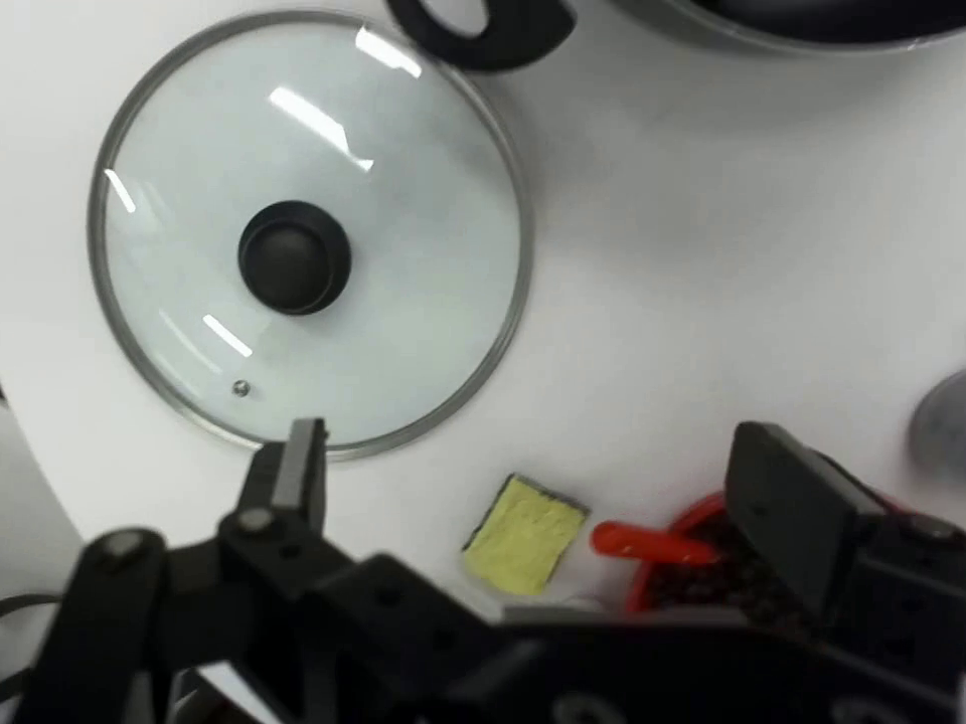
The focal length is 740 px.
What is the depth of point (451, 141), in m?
0.391
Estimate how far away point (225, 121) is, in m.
0.402
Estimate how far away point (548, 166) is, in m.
0.389
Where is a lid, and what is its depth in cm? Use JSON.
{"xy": [310, 244], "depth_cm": 36.6}
